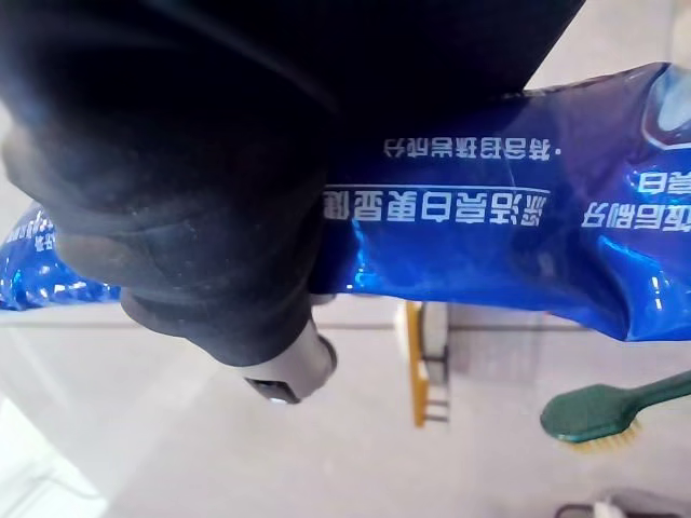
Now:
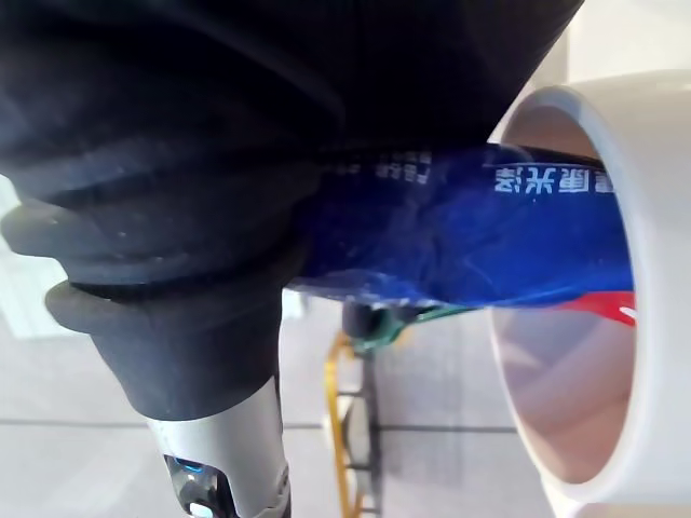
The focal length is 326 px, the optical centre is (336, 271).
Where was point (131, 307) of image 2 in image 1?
moved
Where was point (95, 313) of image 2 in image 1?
moved
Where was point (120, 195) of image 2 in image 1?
on the gripper
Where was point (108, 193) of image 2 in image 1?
on the gripper
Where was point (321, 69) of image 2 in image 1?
on the gripper
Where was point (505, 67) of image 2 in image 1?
on the gripper
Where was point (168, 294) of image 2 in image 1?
on the gripper
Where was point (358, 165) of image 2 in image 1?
moved
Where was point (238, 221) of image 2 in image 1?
on the gripper
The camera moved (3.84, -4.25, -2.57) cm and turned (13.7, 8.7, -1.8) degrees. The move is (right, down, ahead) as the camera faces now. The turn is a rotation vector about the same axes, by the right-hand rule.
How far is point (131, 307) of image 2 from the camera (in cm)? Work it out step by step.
Same point in image 1: it moved, so can't triangulate
Depth by eye ≈ 5.8 cm
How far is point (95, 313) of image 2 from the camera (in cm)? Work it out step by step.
Same point in image 1: it moved, so can't triangulate
Depth by eye ≈ 5.8 cm
